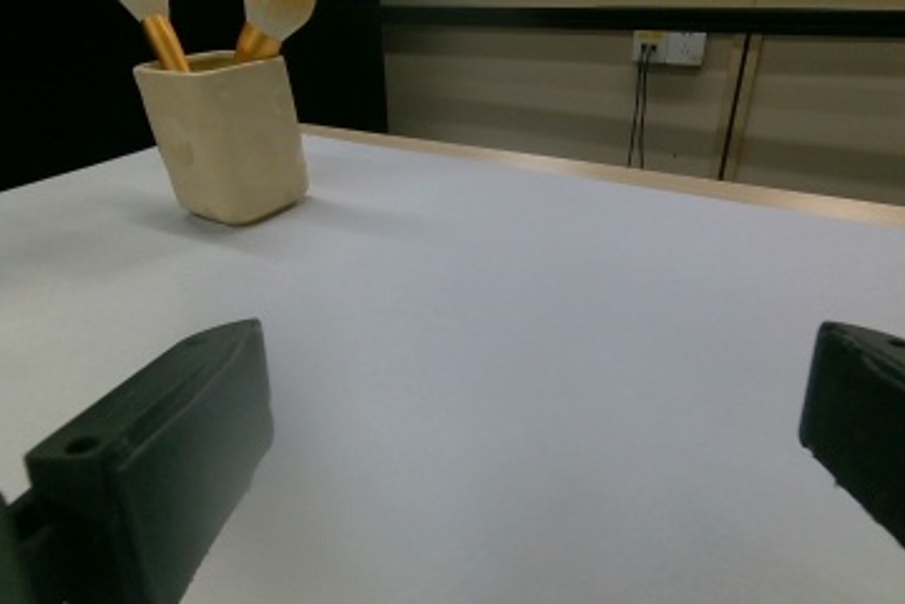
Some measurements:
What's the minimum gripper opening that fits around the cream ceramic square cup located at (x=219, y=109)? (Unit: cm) 9.6
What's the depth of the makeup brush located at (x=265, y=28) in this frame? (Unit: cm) 36.7
